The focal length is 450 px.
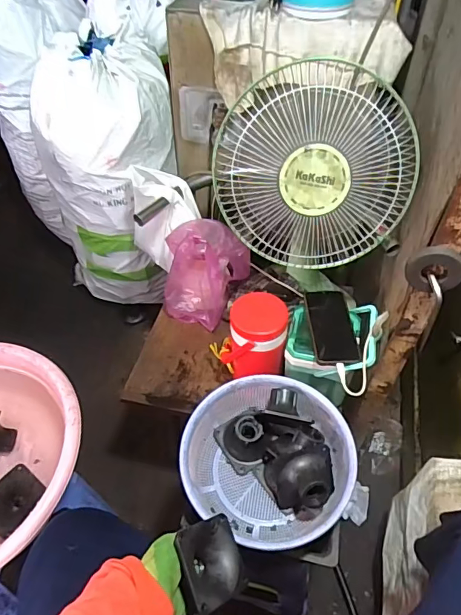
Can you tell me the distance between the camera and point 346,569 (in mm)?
1118

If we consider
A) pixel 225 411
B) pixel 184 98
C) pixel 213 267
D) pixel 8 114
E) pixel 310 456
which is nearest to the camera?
pixel 310 456

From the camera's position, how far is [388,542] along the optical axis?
3.209 ft

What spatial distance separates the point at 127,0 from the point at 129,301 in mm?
906

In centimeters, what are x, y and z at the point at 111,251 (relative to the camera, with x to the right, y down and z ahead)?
(-36.1, -16.9, 136.9)

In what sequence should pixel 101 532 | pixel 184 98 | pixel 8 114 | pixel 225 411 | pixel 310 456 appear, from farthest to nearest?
pixel 8 114 > pixel 184 98 > pixel 225 411 > pixel 310 456 > pixel 101 532

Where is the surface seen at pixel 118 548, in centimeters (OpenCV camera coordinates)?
(-14.6, 31.2, 58.8)

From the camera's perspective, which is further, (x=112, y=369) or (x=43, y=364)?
(x=112, y=369)

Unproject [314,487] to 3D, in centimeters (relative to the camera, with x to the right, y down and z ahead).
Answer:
(12.1, 26.0, 65.5)

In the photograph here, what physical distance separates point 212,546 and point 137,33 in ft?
3.857

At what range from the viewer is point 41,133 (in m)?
1.110

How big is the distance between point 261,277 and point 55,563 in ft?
2.313

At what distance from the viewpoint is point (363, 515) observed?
1.185 meters

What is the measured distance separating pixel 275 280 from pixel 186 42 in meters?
0.589

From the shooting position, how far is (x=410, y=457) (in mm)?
1178

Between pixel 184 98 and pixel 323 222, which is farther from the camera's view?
pixel 184 98

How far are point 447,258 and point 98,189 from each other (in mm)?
896

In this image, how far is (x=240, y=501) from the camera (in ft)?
2.403

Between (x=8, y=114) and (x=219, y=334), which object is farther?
(x=8, y=114)

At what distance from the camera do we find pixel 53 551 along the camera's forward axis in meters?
0.582

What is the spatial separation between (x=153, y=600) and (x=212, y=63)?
1.058m

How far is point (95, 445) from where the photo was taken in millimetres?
1459

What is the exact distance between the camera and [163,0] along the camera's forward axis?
4.269 ft
